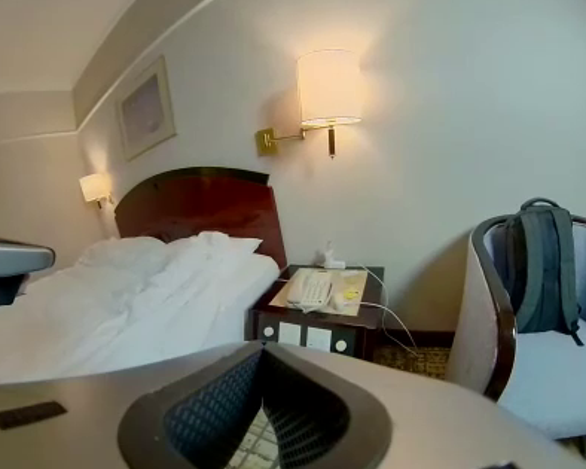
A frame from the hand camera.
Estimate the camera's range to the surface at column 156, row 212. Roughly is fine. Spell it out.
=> one hundred sixty-six centimetres
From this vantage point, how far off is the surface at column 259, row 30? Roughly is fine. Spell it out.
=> ninety-one centimetres
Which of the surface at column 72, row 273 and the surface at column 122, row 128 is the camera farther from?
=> the surface at column 122, row 128
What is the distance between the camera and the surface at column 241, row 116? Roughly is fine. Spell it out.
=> one hundred twelve centimetres
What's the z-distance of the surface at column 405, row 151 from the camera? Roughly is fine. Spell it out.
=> eighty-nine centimetres
